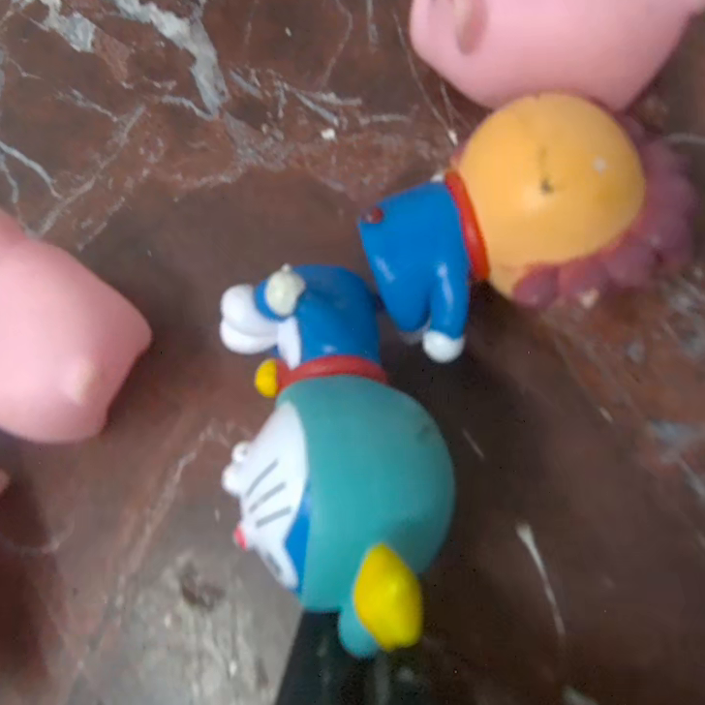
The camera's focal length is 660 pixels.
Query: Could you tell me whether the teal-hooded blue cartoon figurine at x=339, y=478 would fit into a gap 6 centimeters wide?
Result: Yes.
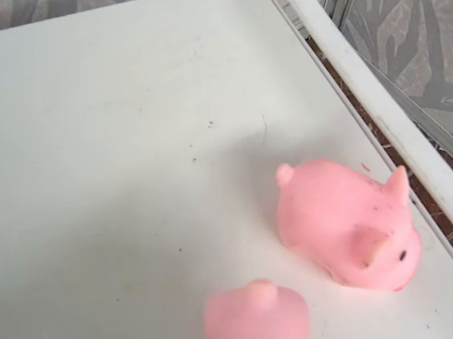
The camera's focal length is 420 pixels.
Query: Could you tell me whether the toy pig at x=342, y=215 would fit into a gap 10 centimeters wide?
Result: Yes.
